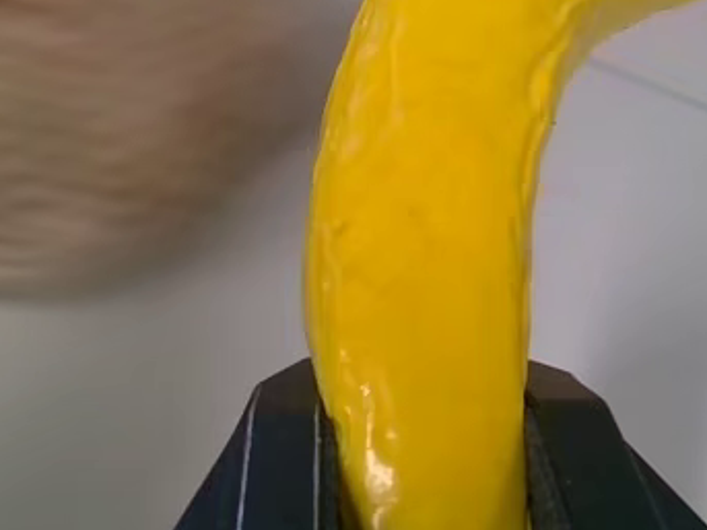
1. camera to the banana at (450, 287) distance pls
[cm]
7.0 cm
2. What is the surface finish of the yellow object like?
glossy, with shiny highlights
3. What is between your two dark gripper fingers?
the yellow banana
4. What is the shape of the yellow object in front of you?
It is long and curved, bending to the right toward the top.
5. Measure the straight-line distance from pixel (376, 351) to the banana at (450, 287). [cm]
0.9 cm
